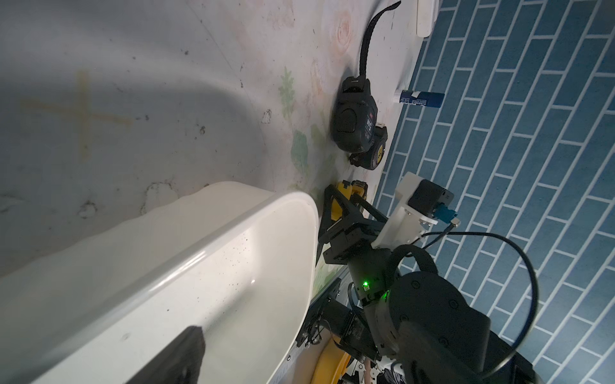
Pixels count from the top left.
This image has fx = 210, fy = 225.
jaw alignment to the black tape measure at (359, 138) = right 7 cm, then up 4 cm
axial distance tip to the black tape measure = 20 cm
